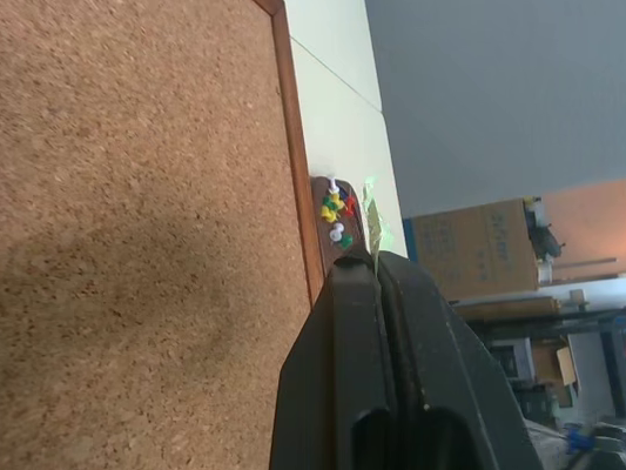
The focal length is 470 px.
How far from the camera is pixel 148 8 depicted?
0.168m

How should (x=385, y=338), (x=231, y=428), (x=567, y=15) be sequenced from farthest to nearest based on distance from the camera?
(x=567, y=15) > (x=231, y=428) > (x=385, y=338)

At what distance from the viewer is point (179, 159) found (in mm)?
170

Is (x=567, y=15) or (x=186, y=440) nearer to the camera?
(x=186, y=440)

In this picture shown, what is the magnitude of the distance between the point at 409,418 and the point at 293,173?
21.1cm

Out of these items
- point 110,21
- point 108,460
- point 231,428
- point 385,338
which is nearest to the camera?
point 385,338

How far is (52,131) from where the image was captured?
0.403 ft

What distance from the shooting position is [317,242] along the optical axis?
0.878 feet

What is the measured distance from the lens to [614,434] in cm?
11.5

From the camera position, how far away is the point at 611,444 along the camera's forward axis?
11.3cm

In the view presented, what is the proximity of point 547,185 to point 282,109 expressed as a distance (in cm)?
52.7

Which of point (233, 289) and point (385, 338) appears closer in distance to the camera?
point (385, 338)

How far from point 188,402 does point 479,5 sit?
662 millimetres

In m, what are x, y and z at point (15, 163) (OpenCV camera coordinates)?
(-0.071, -0.017, 0.113)

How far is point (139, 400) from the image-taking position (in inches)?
5.34

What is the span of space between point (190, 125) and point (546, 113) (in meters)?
0.599

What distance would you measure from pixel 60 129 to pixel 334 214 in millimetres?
190

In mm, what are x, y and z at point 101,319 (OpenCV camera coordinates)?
(-57, 23, 128)

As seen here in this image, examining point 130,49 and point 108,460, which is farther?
point 130,49

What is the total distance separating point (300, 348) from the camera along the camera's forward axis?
0.072 m

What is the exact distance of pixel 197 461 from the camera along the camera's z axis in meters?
0.154

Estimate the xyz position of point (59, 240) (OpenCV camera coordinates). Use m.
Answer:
(-0.064, 0.001, 0.120)

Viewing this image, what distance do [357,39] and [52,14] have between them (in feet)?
1.446
